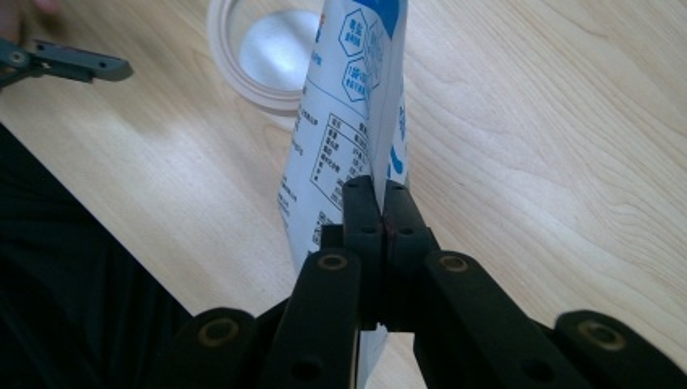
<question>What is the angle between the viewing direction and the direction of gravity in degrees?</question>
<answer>~2°</answer>
